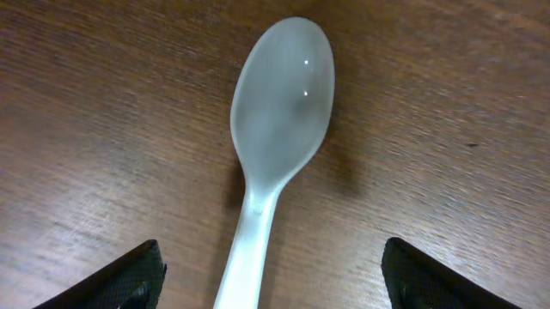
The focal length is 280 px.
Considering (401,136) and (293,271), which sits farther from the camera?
(293,271)

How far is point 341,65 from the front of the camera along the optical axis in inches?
3.86

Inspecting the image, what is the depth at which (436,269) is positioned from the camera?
6.9cm

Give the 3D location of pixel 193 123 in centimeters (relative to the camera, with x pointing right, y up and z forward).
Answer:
(-3.2, 1.3, 10.7)

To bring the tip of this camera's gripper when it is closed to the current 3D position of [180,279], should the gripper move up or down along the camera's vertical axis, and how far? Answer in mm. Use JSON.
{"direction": "down", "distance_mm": 24}

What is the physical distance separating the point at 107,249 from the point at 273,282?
77 mm

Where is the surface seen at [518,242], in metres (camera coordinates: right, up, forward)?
(0.099, -0.036, 0.113)

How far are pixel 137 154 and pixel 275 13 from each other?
0.250 feet

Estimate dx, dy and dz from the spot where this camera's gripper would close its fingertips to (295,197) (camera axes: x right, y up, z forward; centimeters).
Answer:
(0.9, 1.7, 1.8)

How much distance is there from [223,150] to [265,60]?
3.9cm

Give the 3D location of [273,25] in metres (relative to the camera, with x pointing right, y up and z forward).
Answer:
(-0.001, 0.043, 0.091)

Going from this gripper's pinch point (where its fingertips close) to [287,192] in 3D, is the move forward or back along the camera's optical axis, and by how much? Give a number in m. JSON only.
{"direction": "forward", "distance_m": 0.018}

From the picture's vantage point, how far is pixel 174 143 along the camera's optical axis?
0.110 metres

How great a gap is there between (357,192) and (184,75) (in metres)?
0.080

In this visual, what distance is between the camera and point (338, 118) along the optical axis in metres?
0.103

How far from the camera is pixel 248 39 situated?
0.097 meters

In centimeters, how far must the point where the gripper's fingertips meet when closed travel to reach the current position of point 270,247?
2.7

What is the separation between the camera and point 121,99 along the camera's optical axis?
10.6cm

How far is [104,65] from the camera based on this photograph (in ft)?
0.339

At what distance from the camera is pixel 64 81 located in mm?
106

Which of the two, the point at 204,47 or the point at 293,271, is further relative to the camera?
the point at 293,271

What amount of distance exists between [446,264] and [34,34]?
0.610 ft

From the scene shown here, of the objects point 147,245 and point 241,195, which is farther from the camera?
point 241,195

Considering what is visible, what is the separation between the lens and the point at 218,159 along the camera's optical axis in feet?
0.364

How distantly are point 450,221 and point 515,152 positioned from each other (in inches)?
1.37
